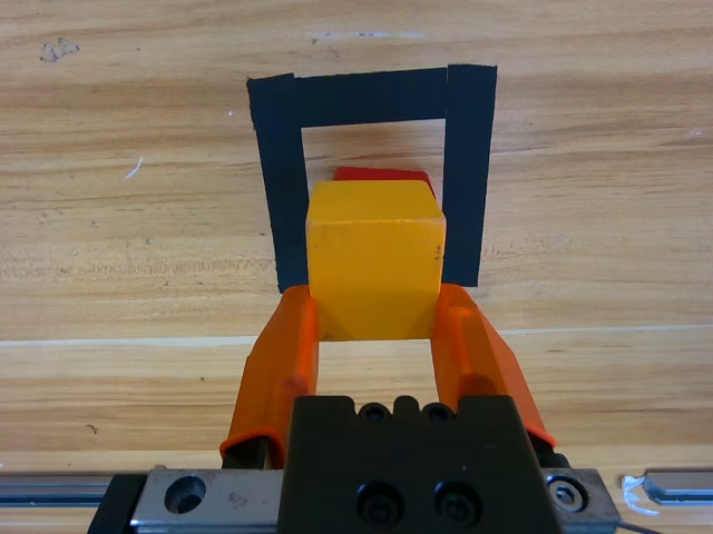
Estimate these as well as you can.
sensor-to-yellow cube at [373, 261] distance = 13 centimetres.
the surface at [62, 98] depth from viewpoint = 19 centimetres.
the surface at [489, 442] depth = 7 centimetres.
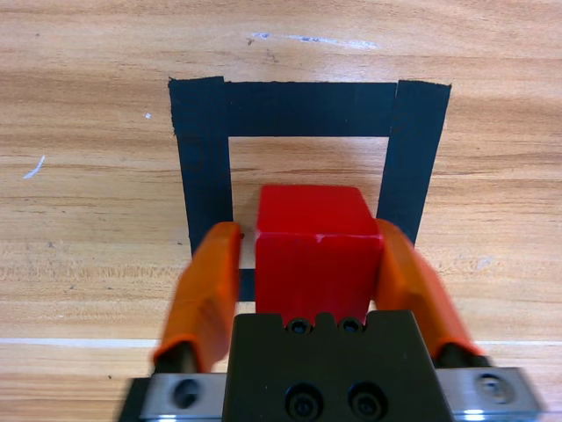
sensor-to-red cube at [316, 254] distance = 11 centimetres.
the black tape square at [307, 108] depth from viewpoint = 13 centimetres.
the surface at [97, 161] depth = 14 centimetres.
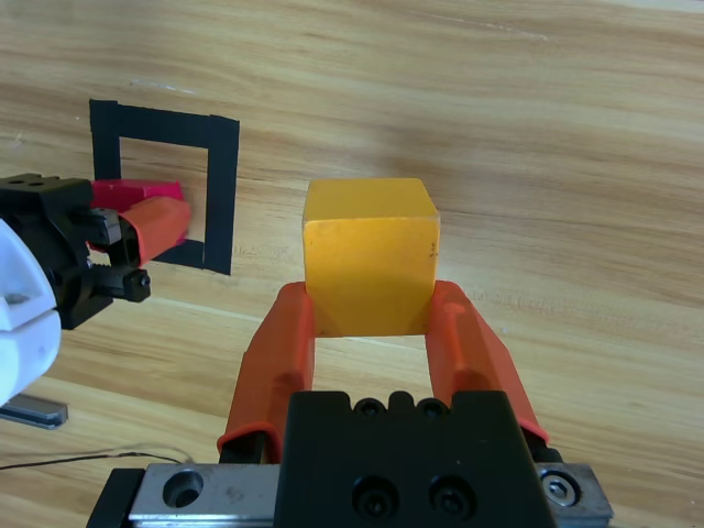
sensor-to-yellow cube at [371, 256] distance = 13 centimetres.
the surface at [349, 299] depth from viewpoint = 14 centimetres.
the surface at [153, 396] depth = 34 centimetres.
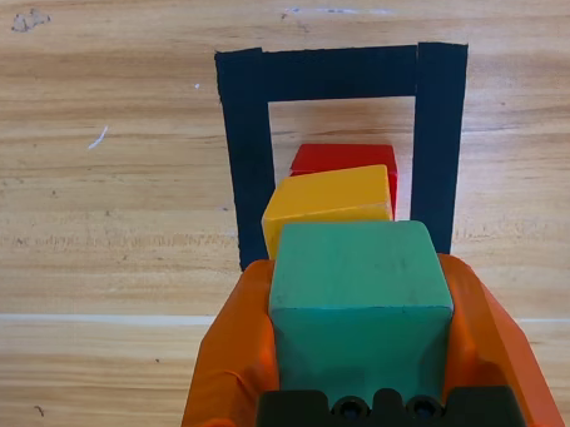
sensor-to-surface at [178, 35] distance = 21 centimetres.
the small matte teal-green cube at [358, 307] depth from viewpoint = 11 centimetres.
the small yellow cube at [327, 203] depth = 15 centimetres.
